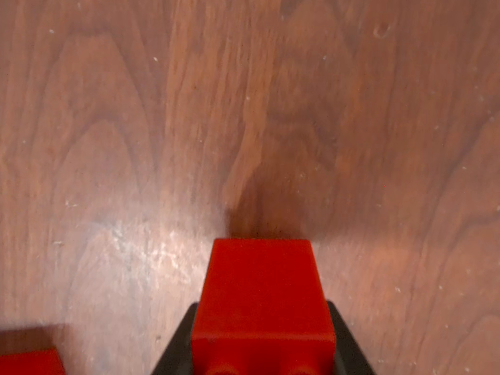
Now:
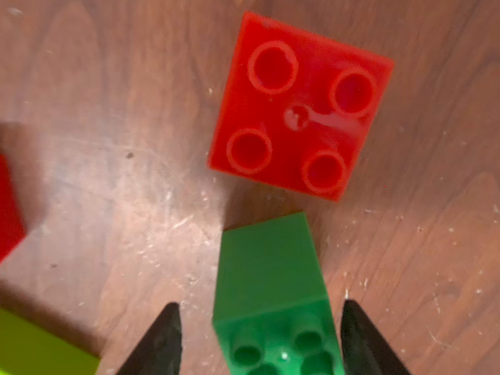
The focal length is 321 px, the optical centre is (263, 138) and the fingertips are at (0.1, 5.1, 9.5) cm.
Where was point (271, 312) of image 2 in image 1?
out of view
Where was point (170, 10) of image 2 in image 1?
[179, 226]
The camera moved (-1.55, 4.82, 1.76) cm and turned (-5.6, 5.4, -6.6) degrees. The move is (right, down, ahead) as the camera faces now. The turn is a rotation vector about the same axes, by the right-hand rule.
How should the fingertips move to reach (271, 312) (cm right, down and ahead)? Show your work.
Same point in image 1: out of view, so can't triangulate
Estimated depth ~ 8.2 cm
Right of the camera ~ 0.2 cm
Down from the camera ~ 4.1 cm
From the fingertips = (right, down, depth) - fingertips = (0.2, 4.1, 8.2) - (0.1, 5.1, 9.5) = (0.1, -1.0, -1.3) cm
Between the fingers? maybe
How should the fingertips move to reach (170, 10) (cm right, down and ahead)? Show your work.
Same point in image 1: (179, 226)
Lens distortion: small, but non-square pixels can throw off triangulation
Estimated depth ~ 9.4 cm
Right of the camera ~ -2.7 cm
Down from the camera ~ -3.5 cm
From the fingertips = (right, down, depth) - fingertips = (-2.7, -3.5, 9.4) - (0.1, 5.1, 9.5) = (-2.8, -8.6, -0.1) cm
Between the fingers? no
